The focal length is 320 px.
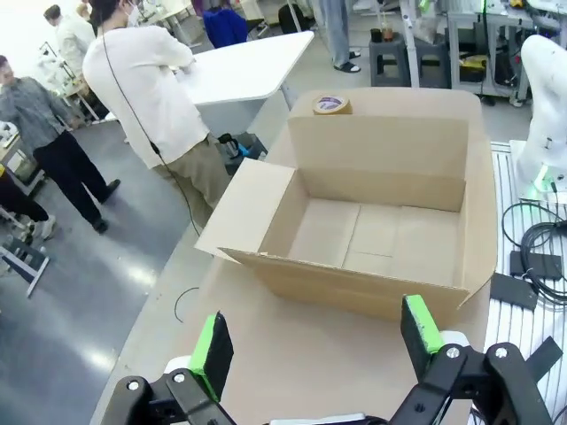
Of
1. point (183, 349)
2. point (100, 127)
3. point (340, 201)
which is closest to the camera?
point (183, 349)

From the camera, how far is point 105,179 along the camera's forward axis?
9.805 feet

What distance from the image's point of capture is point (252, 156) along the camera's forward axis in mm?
1774

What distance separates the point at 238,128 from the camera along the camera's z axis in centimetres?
254.4

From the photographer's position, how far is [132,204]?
8.373 feet

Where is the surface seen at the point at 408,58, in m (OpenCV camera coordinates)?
(0.911, -1.131, 1.998)

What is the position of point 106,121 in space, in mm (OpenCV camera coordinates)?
(-2544, -1365, 4037)

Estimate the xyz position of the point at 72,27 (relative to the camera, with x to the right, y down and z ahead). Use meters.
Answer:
(-1.998, -1.797, 2.191)

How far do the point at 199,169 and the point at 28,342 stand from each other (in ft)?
7.738

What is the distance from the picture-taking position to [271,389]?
522 millimetres

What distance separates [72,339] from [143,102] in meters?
1.875

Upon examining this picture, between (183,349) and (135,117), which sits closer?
(183,349)

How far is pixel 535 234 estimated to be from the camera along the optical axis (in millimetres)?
634

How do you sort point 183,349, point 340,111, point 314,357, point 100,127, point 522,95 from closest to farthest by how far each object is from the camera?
point 314,357 → point 183,349 → point 340,111 → point 522,95 → point 100,127

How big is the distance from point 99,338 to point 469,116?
91.08 inches

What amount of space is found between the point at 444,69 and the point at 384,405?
7.684 feet

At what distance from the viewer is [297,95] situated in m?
2.578

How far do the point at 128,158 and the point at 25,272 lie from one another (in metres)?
1.592

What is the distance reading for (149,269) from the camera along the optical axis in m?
2.034

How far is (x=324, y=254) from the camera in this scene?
2.159 feet

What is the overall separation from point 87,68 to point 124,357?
1.606m

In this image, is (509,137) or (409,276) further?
(509,137)

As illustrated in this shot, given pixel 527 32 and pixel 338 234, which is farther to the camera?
pixel 527 32
